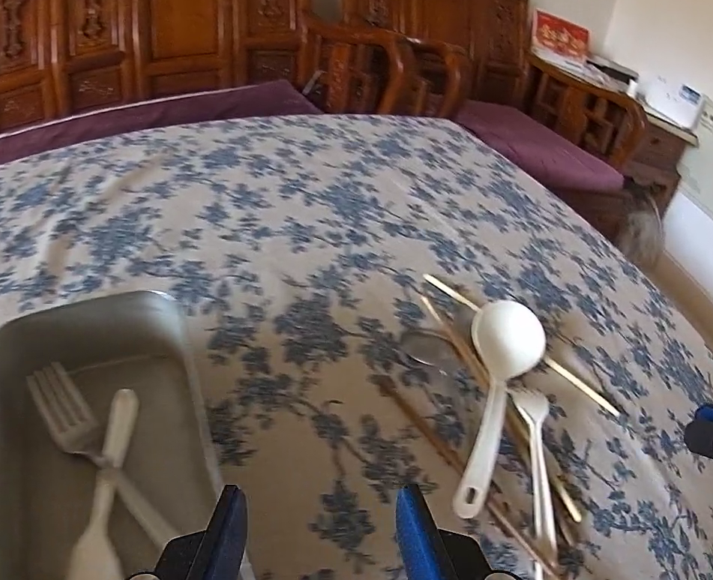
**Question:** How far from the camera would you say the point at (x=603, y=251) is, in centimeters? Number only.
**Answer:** 51.5

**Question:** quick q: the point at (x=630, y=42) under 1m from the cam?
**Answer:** No.

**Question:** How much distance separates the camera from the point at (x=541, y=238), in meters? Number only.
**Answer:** 0.497

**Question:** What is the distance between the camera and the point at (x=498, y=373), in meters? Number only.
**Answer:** 0.306

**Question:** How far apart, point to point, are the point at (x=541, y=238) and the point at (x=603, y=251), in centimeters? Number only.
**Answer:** 9.5

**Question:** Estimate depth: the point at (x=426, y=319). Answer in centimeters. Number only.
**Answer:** 34.9

